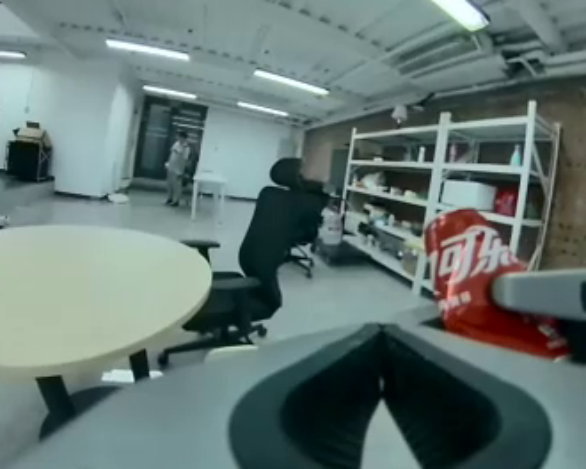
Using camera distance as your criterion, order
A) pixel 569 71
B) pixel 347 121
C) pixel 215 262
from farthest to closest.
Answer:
pixel 347 121
pixel 215 262
pixel 569 71

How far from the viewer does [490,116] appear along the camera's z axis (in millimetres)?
2108

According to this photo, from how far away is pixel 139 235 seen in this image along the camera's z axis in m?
1.141

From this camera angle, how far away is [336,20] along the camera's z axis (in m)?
2.221

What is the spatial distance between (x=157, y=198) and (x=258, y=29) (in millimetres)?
4327

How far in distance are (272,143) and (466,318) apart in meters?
5.965

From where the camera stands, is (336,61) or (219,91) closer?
(336,61)

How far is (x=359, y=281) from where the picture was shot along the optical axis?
2.760 m

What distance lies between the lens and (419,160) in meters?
2.498

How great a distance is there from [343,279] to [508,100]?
102.49 inches

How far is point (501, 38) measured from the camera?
1533mm

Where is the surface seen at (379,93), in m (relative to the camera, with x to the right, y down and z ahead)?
(1.412, -2.484, 4.058)

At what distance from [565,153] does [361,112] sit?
3.646 meters

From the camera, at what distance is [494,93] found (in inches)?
79.65

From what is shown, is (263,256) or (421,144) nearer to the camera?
(263,256)

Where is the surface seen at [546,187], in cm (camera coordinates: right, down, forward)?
(205.3, -33.9, 151.7)

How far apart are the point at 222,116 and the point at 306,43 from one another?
300.4 centimetres

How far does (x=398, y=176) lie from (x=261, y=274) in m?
2.927

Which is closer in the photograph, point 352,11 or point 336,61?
point 352,11

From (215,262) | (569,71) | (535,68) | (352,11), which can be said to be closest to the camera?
(569,71)

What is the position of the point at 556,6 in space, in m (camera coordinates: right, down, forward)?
(1.851, -1.713, 0.880)

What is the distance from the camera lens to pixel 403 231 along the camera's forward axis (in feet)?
9.202

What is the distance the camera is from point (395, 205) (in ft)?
11.723
